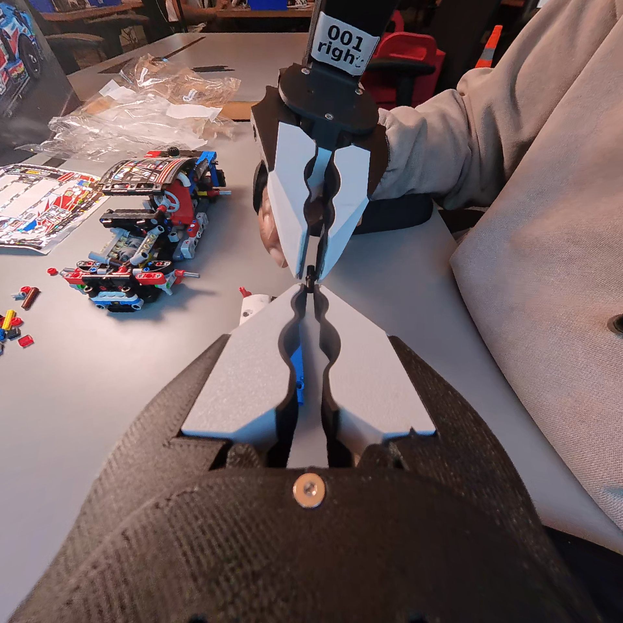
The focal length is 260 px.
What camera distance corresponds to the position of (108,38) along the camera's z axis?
1.013m

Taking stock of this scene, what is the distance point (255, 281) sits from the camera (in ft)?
0.874

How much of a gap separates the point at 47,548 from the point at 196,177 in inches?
12.52

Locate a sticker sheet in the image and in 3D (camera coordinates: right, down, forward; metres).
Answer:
(37,202), at (-0.352, -0.140, 0.336)

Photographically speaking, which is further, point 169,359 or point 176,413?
point 169,359

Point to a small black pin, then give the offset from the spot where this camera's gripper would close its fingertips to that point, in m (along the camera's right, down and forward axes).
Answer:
[310, 274], offset (-0.001, -0.007, -0.004)

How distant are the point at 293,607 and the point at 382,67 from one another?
1.071 metres

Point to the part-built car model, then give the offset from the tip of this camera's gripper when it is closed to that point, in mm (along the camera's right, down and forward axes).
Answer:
[148,229], offset (-164, -68, 111)

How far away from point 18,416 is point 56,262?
179 mm

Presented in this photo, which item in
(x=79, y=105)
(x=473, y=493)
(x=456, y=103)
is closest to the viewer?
(x=473, y=493)

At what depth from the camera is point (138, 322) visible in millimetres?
235

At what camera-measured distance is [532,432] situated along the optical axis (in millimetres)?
177

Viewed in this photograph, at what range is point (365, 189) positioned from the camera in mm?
168

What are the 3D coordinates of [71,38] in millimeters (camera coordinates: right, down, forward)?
(-613, -698, 667)

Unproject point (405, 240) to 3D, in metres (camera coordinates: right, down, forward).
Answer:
(0.111, -0.084, 0.309)

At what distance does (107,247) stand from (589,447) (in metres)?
0.386

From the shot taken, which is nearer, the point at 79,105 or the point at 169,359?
the point at 169,359

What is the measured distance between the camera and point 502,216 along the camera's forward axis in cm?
21.9

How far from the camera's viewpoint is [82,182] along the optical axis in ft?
1.216

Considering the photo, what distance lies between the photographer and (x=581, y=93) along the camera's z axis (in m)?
0.180
